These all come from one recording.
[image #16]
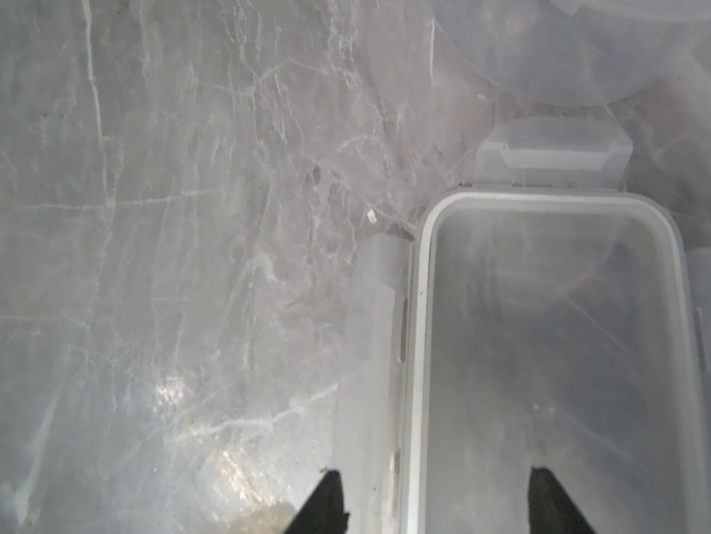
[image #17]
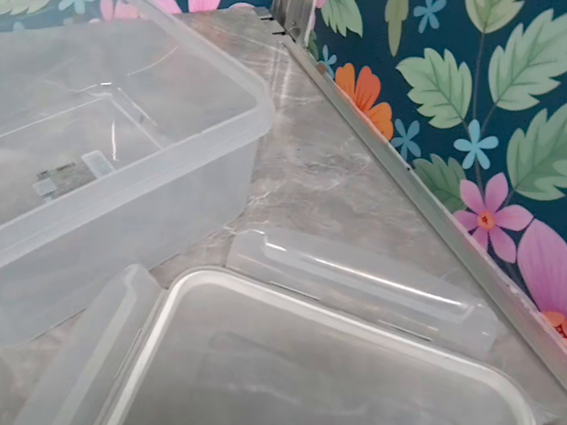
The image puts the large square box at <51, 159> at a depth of 26.9 cm.
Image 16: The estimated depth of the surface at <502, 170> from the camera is 17.1 cm.
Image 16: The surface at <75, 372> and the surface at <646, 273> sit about 24.9 cm from each other.
